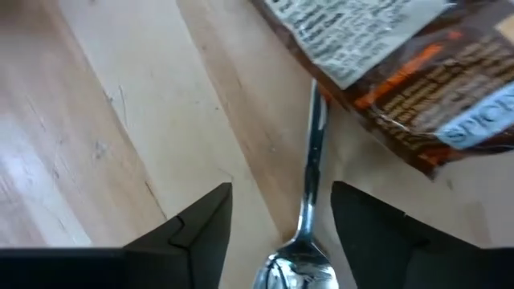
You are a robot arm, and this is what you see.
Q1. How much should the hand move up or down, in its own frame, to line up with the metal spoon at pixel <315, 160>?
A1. up by 1.0 centimeters

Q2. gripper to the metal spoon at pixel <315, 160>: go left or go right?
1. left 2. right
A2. 2. right

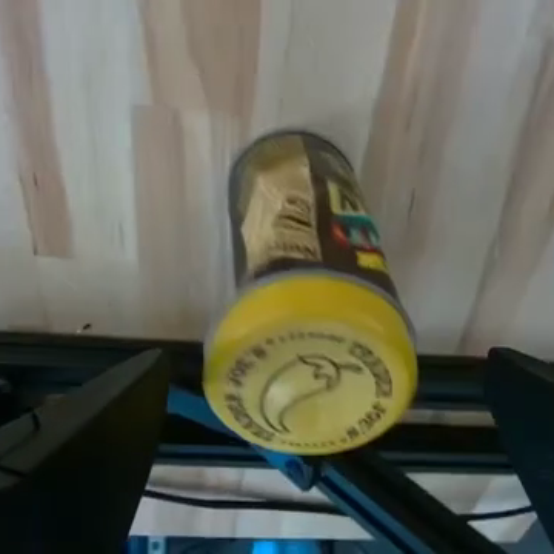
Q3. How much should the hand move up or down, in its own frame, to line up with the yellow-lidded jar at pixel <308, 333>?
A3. up by 1.0 centimeters

